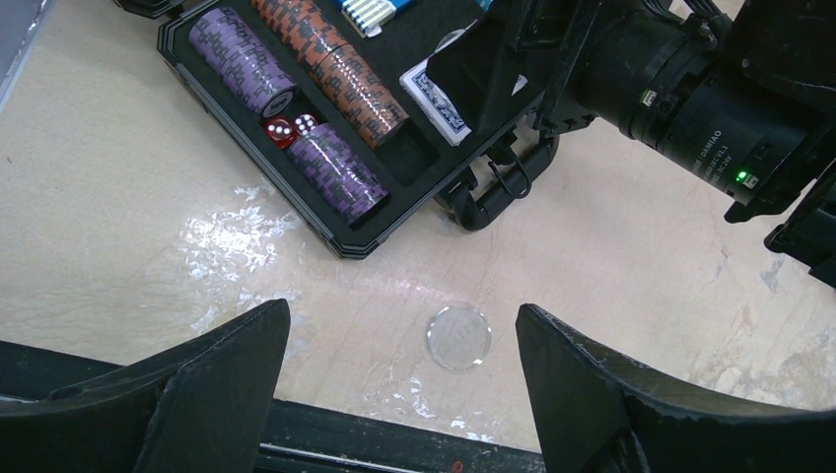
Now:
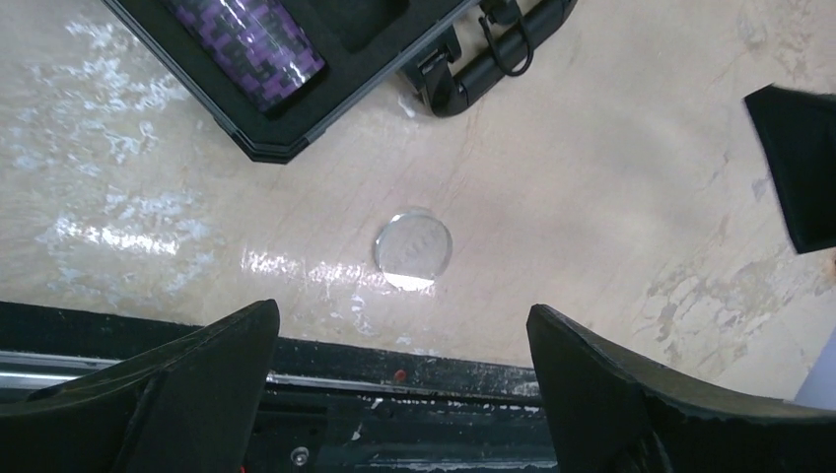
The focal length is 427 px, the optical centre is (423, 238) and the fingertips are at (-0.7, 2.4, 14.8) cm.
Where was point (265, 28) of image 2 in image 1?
[354, 173]
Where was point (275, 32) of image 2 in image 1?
[359, 175]
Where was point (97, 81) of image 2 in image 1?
[245, 220]
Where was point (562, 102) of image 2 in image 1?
[563, 217]
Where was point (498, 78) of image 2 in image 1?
[509, 201]
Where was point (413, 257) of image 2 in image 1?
[459, 343]
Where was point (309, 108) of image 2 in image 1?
[378, 221]
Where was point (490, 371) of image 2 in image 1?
[544, 466]
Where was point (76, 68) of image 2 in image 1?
[235, 213]
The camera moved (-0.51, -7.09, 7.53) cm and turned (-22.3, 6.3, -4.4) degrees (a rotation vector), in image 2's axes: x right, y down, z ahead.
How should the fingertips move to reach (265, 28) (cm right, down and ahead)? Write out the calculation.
Match in image 1: (354, 173)
Lens distortion: small
With the camera's turn undone = (354, 173) rotated by (22.3, -6.3, 4.4) degrees = (303, -31)
Parallax in y = -31 - 28 = -59 px
Pixels from centre = -31 - 238 = -269 px
Depth = (focal length * move down - pixels from centre * move ahead) / parallax = (427 * (-7.09) - (-269) * 7.53) / (-59) = (-3027.43 - (-2025.57)) / (-59) = -1001.86 / (-59) = 17.0 cm
Right of the camera = (x - centre x) * depth / focal length = (265 - 423) * 17.0 / 427 = -6.3 cm
Down from the camera = (y - centre y) * depth / focal length = (28 - 238) * 17.0 / 427 = -8.4 cm
From the fingertips = (right, down, depth) - fingertips = (-6.3, -8.4, 17.0) - (-0.7, 2.4, 14.8) = (-5.6, -10.8, 2.2) cm
Between the fingers? no
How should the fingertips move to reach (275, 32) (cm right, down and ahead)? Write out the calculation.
Match in image 1: (359, 175)
Lens distortion: small
With the camera's turn undone = (359, 175) rotated by (22.3, -6.3, 4.4) degrees = (309, -28)
Parallax in y = -28 - 32 = -60 px
Pixels from centre = -28 - 238 = -266 px
Depth = (focal length * move down - pixels from centre * move ahead) / parallax = (427 * (-7.09) - (-266) * 7.53) / (-60) = (-3027.43 - (-2002.98)) / (-60) = -1024.45 / (-60) = 17.1 cm
Right of the camera = (x - centre x) * depth / focal length = (275 - 423) * 17.1 / 427 = -5.9 cm
Down from the camera = (y - centre y) * depth / focal length = (32 - 238) * 17.1 / 427 = -8.2 cm
From the fingertips = (right, down, depth) - fingertips = (-5.9, -8.2, 17.1) - (-0.7, 2.4, 14.8) = (-5.2, -10.6, 2.3) cm
Between the fingers? no
